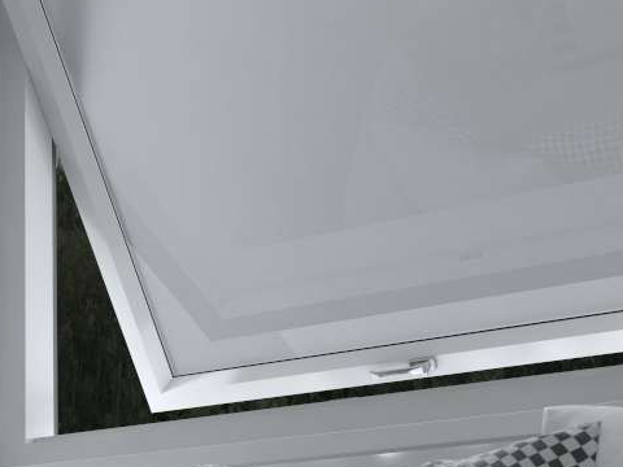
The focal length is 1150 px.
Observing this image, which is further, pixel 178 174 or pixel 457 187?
pixel 178 174

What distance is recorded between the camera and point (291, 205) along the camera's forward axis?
7.28ft

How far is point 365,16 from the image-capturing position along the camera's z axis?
2.05 meters

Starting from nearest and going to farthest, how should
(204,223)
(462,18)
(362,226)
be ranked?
1. (462,18)
2. (362,226)
3. (204,223)

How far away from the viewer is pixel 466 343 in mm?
2139

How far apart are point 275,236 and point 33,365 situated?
53 cm

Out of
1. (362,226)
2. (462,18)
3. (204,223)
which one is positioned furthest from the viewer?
(204,223)

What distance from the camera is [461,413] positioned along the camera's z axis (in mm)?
1716

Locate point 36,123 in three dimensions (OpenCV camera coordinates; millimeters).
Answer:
(-552, -219, 2325)

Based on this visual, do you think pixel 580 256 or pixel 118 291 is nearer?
pixel 580 256

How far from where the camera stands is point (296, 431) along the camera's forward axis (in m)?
1.85

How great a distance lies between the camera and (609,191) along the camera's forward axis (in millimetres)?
1966

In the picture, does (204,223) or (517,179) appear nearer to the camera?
(517,179)

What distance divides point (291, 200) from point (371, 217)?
17 centimetres

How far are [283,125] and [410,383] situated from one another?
4.38 metres

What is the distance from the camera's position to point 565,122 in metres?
1.96

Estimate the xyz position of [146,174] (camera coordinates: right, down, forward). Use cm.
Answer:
(-33, -12, 233)

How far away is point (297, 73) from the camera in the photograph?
6.99 ft

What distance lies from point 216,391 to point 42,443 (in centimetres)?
42

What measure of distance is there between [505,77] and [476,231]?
284mm

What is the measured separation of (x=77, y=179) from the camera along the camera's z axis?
7.76 ft

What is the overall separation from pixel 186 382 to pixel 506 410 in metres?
0.93

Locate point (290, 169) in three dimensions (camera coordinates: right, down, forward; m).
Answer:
(-0.04, -0.12, 2.20)
